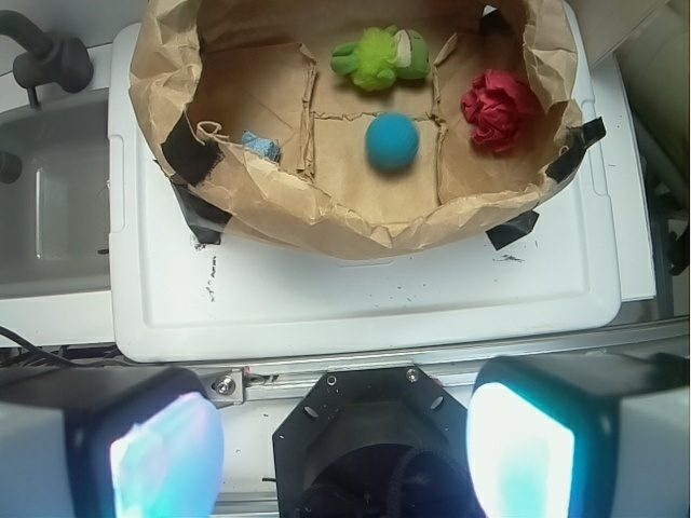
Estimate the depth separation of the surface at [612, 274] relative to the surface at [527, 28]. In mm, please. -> approx. 88 mm
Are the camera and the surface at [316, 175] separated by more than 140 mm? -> yep
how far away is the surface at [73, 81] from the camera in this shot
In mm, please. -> approx. 291 mm
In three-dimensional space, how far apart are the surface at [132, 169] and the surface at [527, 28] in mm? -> approx. 302 mm
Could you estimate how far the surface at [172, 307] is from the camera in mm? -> approx. 285 mm
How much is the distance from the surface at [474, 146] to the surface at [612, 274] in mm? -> approx. 156 mm
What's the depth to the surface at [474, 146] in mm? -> approx. 284 mm
